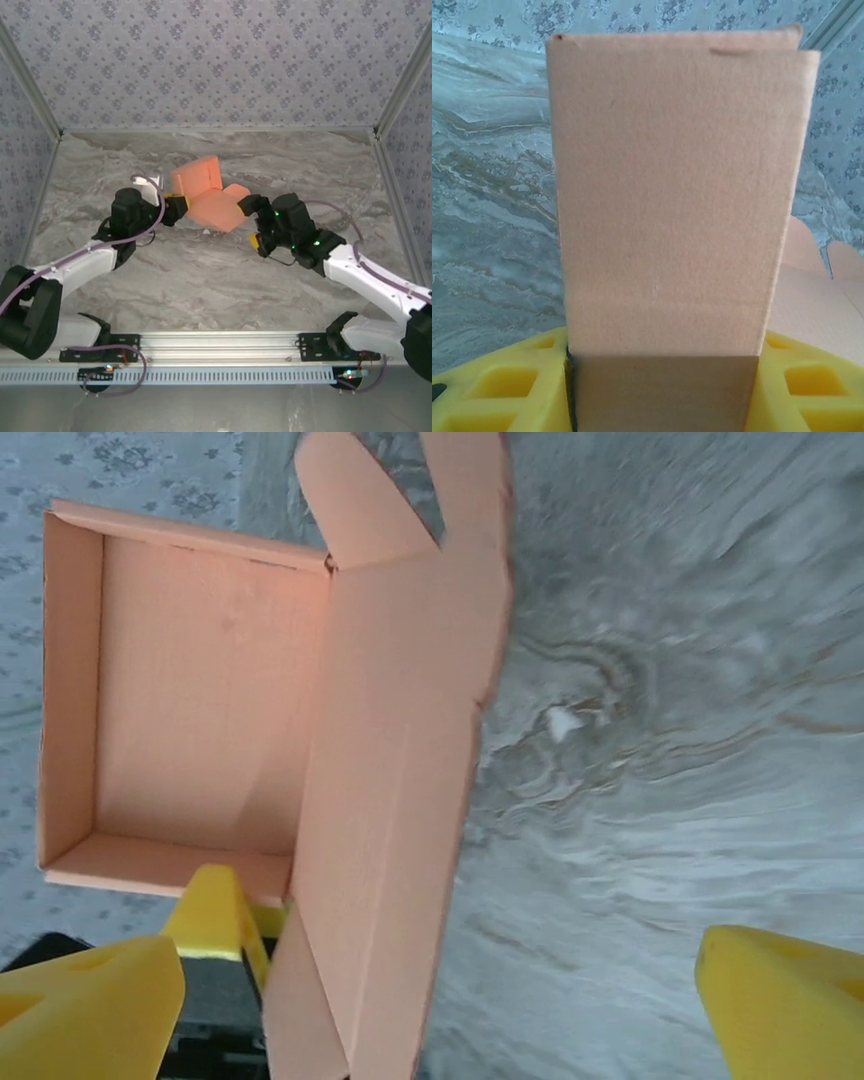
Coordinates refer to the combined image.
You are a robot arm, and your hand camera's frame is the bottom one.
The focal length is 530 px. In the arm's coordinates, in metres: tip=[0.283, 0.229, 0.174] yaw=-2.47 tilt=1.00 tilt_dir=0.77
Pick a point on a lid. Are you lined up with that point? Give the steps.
Lid: pixel (393, 771)
Spot straight below the gripper: (849, 723)
Gap right in the picture ≈ -0.047 m
Gap up in the picture ≈ 0.009 m (measured in the arm's xy plane; from this camera angle, the point appears below the landing spot)
Picture right, in the arm's axes = (cos(yaw), sin(yaw)) = (cos(-2.47), sin(-2.47)) = (-0.783, -0.622)
Picture up, in the arm's axes = (-sin(yaw), cos(yaw)) = (0.622, -0.783)
Move = gap right × picture right + gap up × picture up = -0.047 × (-0.783, -0.622) + 0.009 × (0.622, -0.783) = (0.042, 0.022) m
Goal = tip + move = (0.283, 0.229) + (0.042, 0.022) = (0.325, 0.251) m
Distance to move = √(0.042² + 0.022²) = 0.047 m
Lined up (within 0.02 m)? 0.047 ≥ 0.02, so no
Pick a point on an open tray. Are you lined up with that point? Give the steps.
Open tray: pixel (190, 702)
Spot straight below the gripper: (849, 723)
Gap right in the picture ≈ -0.195 m
Gap up in the picture ≈ -0.020 m (measured in the arm's xy plane; from this camera angle, the point appears above the landing spot)
Picture right, in the arm's axes = (cos(yaw), sin(yaw)) = (cos(-2.47), sin(-2.47)) = (-0.783, -0.622)
Picture up, in the arm's axes = (-sin(yaw), cos(yaw)) = (0.622, -0.783)
Move = gap right × picture right + gap up × picture up = -0.195 × (-0.783, -0.622) + (-0.020) × (0.622, -0.783) = (0.140, 0.137) m
Goal = tip + move = (0.283, 0.229) + (0.140, 0.137) = (0.423, 0.366) m
Distance to move = √(0.140² + 0.137²) = 0.196 m
Lined up (within 0.02 m)? 0.196 ≥ 0.02, so no
